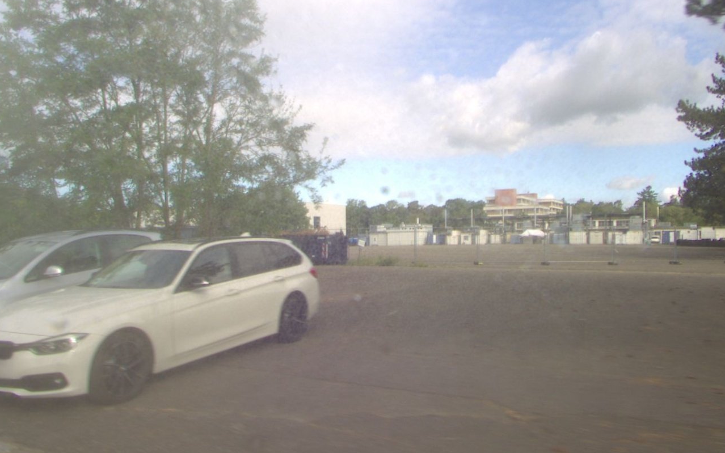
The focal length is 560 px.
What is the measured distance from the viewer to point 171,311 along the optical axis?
18.5 feet

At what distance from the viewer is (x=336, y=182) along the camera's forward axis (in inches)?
713

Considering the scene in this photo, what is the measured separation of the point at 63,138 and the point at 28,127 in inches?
33.7

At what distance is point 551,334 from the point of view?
7682mm

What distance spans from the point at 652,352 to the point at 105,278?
21.2 feet

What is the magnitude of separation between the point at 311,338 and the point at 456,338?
202 cm

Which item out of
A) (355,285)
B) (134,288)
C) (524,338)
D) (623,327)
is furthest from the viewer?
(355,285)

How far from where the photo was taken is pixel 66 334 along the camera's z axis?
4.76 meters

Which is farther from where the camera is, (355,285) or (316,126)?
(316,126)

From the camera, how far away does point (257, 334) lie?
6892 mm

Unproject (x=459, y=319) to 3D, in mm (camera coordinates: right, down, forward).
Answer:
(1546, 1443, 8988)

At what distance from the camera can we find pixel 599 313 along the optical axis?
9219 mm

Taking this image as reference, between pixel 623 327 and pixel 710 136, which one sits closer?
pixel 623 327

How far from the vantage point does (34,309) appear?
5.16 m

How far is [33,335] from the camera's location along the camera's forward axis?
187 inches

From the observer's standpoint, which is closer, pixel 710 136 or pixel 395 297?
pixel 395 297

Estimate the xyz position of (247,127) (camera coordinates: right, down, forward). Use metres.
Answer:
(-4.08, -3.36, 19.64)

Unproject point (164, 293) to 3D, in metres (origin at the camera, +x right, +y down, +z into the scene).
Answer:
(-2.06, 0.67, 5.67)

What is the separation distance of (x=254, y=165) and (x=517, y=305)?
1158 cm

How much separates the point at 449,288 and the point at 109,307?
31.2ft

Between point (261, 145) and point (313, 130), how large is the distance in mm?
1901

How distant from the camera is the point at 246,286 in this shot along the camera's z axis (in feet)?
21.9

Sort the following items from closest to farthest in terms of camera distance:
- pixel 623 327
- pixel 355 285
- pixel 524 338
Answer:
pixel 524 338, pixel 623 327, pixel 355 285
